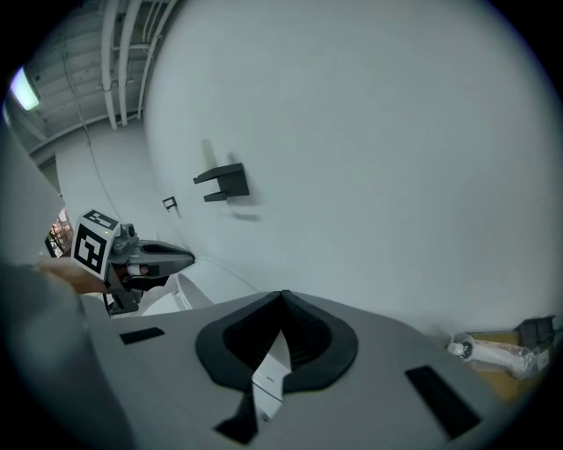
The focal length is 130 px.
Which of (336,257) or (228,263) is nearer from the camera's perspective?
(336,257)

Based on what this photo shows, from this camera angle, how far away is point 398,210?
188 millimetres

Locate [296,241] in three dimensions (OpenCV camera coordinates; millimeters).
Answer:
(39, 43, 367)

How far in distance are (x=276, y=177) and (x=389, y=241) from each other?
0.932ft

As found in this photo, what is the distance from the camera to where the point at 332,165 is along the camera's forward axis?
22.8cm

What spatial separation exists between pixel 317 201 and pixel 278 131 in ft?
0.582

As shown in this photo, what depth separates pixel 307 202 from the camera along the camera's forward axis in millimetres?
294

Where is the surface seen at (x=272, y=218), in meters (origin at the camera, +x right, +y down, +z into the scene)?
(-0.028, -0.022, 0.383)

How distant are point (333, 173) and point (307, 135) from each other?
3.56 inches

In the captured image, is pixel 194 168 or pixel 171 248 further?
pixel 194 168

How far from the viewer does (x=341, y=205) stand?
0.823ft

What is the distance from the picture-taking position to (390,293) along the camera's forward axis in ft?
0.834

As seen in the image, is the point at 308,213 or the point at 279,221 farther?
the point at 279,221

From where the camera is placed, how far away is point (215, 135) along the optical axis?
0.374 metres

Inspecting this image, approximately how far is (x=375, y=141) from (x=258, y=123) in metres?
0.257

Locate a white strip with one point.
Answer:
(268,373)

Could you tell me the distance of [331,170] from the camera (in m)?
0.233

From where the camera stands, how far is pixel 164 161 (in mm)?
865
